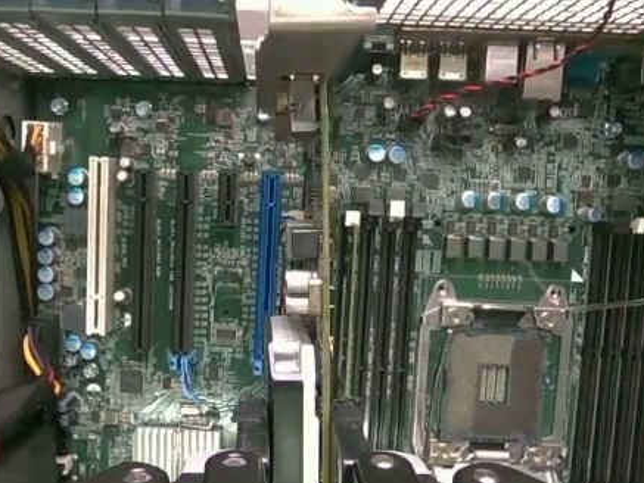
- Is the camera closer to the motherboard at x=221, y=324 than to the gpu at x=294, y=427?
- Nope
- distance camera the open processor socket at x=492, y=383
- 30.1 cm
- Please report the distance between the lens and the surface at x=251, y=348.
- 28.9 cm
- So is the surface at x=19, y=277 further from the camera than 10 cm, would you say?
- Yep
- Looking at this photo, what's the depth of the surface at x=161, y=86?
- 27.7 cm
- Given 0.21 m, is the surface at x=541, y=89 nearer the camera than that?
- Nope
